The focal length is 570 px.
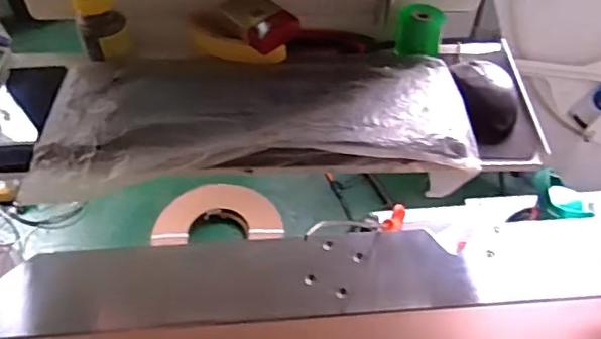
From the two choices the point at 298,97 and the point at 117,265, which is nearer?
the point at 298,97

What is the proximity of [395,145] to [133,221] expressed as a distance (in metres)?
1.612

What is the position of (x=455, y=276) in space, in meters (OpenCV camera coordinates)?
(0.193, 0.134, 0.716)

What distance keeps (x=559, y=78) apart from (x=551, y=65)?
0.046 m

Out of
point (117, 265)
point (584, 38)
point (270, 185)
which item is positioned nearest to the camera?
point (117, 265)

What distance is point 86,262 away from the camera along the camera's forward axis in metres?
0.765

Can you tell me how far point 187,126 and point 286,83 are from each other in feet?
0.410

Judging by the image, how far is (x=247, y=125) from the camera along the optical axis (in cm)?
62.3

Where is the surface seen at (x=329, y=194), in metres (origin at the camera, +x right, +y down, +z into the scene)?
(0.097, 0.084, 1.943)

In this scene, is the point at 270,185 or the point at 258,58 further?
the point at 270,185

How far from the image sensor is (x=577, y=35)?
61.26 inches

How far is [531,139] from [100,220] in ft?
5.460

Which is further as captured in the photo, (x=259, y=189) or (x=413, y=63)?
(x=259, y=189)

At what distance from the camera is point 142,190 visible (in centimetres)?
203.7

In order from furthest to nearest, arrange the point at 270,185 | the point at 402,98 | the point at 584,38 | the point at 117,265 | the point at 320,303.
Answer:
the point at 270,185
the point at 584,38
the point at 117,265
the point at 320,303
the point at 402,98

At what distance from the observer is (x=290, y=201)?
6.351ft

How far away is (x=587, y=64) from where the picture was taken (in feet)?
5.185

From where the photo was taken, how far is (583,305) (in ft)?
2.065

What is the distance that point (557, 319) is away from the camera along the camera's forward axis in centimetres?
63.2

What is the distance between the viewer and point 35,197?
579 millimetres

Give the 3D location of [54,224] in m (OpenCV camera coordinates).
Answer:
(-0.805, 0.180, 1.880)

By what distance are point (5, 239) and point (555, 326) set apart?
1.665 meters

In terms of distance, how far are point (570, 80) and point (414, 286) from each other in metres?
1.215
